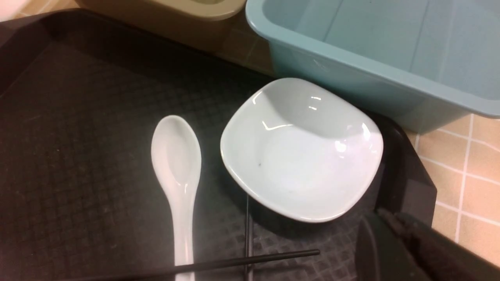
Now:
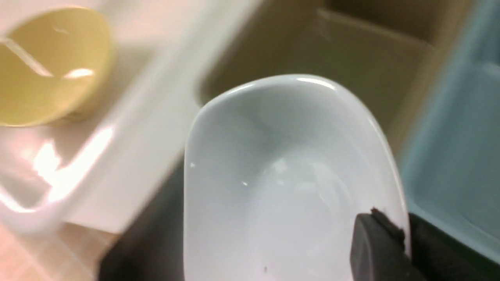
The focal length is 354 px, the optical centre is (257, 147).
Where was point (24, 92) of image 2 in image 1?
out of view
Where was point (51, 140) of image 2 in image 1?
out of view
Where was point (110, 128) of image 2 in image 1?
out of view
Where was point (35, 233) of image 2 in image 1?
out of view
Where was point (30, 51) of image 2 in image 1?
out of view
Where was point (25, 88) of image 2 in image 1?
out of view
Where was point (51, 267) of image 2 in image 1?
out of view
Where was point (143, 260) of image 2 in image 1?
out of view
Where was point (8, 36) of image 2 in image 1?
out of view
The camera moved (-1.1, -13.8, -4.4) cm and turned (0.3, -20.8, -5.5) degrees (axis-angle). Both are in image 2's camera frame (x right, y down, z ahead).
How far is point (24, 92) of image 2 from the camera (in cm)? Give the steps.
In image 1: out of view, so can't triangulate
Depth: about 54.4 cm
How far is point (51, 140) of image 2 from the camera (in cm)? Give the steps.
In image 1: out of view, so can't triangulate
Depth: about 54.0 cm
